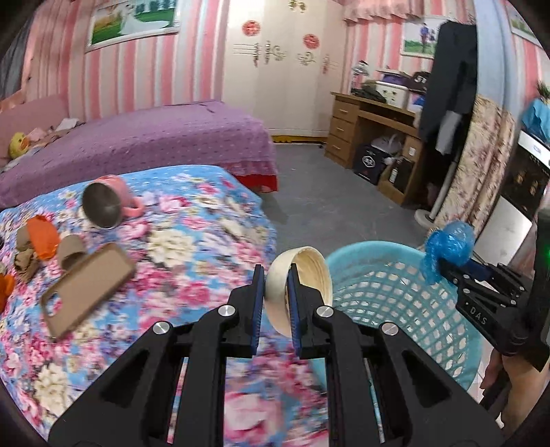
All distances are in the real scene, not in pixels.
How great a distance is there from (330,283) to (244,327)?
98mm

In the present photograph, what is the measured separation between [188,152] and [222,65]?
157.8cm

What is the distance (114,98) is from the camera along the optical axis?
1821mm

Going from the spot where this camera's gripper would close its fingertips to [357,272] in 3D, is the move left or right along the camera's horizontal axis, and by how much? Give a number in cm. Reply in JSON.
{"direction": "right", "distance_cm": 12.2}

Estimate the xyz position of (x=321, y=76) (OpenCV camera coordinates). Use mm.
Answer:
(589, -1803, 2211)

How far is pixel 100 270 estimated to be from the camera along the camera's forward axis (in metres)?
0.189

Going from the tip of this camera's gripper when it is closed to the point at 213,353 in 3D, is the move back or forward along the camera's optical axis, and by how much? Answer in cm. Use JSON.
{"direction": "back", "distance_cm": 7.9}

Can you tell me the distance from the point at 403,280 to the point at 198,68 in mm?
2994

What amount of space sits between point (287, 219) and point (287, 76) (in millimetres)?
1888

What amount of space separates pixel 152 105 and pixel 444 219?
10.413 feet

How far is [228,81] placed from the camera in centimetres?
188.4

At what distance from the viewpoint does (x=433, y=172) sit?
4.364ft

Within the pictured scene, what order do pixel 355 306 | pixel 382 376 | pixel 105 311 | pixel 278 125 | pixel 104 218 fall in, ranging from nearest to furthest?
pixel 382 376 → pixel 105 311 → pixel 104 218 → pixel 355 306 → pixel 278 125

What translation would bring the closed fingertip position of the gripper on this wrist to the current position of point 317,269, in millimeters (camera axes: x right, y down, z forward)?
(31, 1, 18)

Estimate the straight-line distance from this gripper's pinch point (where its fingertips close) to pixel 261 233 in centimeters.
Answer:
28.3

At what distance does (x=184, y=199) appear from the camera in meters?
0.324

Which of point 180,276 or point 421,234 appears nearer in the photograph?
point 180,276

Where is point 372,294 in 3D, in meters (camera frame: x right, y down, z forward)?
(0.165, 0.127, 0.317)

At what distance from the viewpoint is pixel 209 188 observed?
358mm

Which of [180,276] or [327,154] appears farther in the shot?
[327,154]

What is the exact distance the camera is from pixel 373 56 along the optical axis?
1788 millimetres

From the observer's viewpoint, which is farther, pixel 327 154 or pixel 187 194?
pixel 327 154

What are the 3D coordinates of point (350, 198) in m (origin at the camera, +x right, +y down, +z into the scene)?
(0.556, -0.148, 1.493)

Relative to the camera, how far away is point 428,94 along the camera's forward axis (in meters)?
0.923

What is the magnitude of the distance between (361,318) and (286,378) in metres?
0.271

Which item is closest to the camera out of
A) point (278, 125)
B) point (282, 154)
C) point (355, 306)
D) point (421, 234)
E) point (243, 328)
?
point (243, 328)

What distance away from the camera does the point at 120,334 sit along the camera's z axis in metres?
0.139
